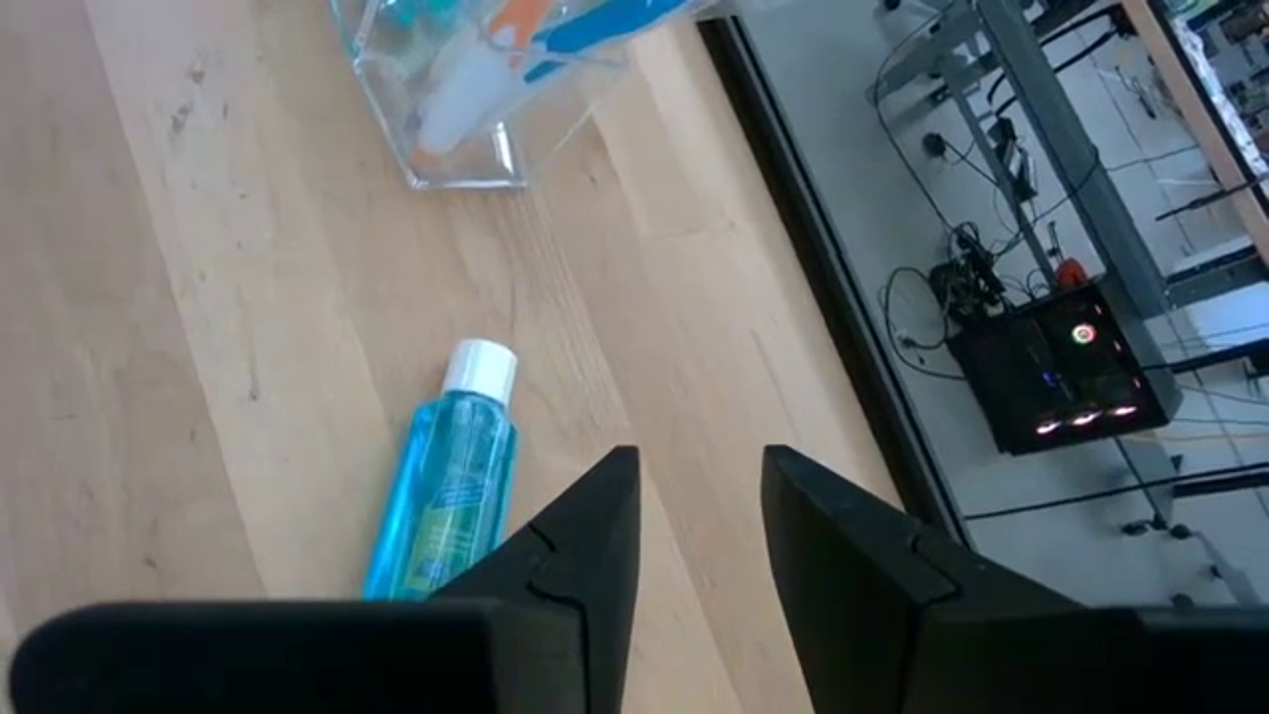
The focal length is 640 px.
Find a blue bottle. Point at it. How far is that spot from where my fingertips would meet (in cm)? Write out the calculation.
Where the fingertips would meet: at (699, 469), depth: about 10.9 cm
Blue bottle: at (449, 496), depth: about 19.2 cm
Forward = object depth - fingertip depth = 19.2 - 10.9 = 8.3 cm
Right of the fingertips: about -6.7 cm
Down from the fingertips: about 2.2 cm
Straight-line distance = sqrt(forward^2 + right^2 + down^2) = sqrt(8.3^2 + (-6.7)^2 + 2.2^2) = 10.9 cm
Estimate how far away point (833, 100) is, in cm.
233.2
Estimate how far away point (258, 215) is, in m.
0.20
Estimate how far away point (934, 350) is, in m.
2.14
